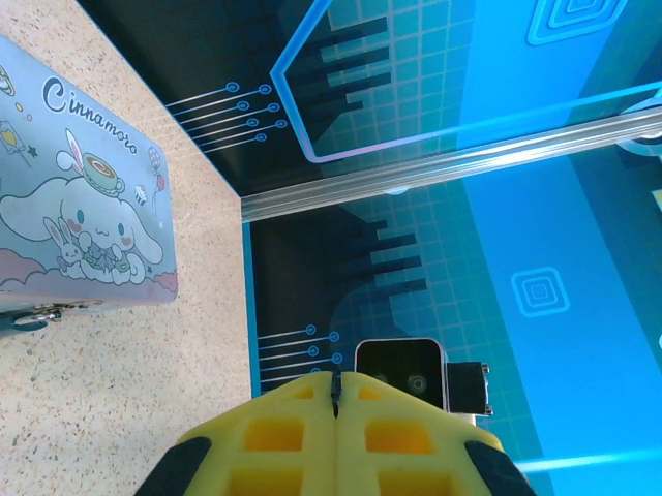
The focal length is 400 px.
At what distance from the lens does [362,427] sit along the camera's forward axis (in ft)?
0.217

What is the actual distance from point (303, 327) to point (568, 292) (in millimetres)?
440

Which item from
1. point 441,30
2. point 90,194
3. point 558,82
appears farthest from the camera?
point 558,82

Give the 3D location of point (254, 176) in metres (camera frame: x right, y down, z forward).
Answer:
(-0.139, -0.131, 0.738)

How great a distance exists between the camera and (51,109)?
21.8cm

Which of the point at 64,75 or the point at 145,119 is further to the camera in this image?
the point at 145,119

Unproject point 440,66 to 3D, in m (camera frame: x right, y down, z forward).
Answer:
(0.153, -0.253, 0.560)

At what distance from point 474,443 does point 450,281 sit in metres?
0.652

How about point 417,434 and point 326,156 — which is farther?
point 326,156

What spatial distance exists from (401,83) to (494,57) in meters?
0.131

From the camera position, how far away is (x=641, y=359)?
0.585 meters

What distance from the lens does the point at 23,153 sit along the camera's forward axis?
0.636 feet

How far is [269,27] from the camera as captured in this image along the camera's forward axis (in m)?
0.472

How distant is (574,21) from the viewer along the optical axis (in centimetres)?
51.8

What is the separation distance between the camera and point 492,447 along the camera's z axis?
0.060 meters

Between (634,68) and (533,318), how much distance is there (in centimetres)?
41.2

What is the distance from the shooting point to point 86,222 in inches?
8.98
